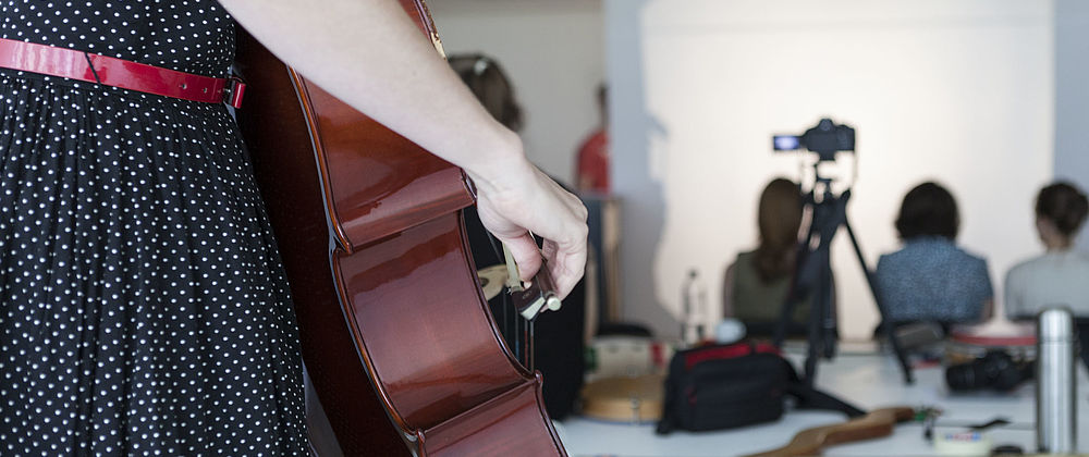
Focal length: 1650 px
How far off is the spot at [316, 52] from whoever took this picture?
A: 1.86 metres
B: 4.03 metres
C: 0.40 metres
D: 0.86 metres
A: 1.86 metres
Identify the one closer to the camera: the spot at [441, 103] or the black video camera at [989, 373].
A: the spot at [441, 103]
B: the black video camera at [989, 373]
A: the spot at [441, 103]
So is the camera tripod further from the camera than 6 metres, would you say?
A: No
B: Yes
A: No
